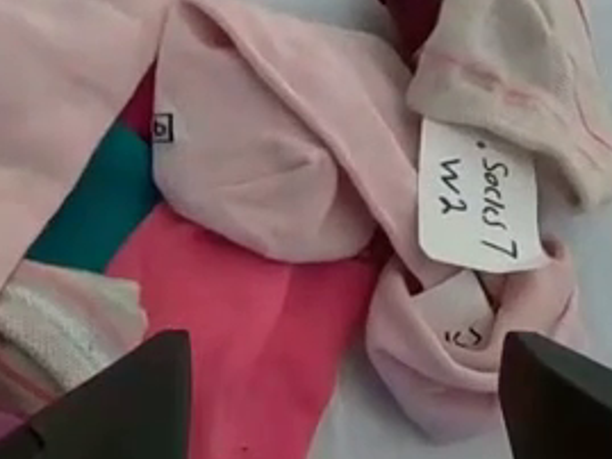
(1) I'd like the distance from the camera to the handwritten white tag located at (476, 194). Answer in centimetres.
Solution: 20.1 centimetres.
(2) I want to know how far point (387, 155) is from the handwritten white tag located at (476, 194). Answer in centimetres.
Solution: 2.6 centimetres.
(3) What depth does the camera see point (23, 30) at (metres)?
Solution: 0.182 metres.
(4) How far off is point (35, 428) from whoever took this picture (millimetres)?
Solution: 71 millimetres.
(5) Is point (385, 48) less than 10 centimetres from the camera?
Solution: No.
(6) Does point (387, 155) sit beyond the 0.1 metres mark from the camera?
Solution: Yes.
